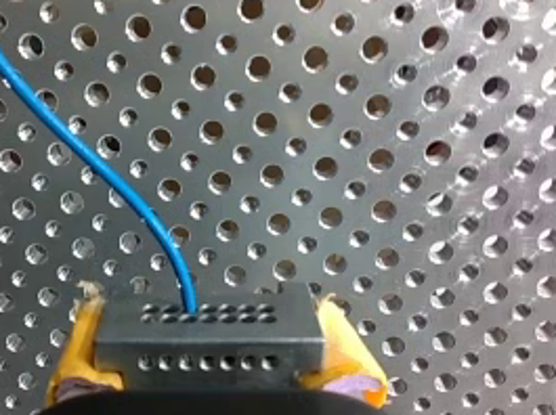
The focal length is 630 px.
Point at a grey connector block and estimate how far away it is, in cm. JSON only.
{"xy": [240, 346], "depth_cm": 11.5}
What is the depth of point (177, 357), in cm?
11.6
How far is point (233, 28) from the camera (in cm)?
22.2
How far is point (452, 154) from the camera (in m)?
0.232
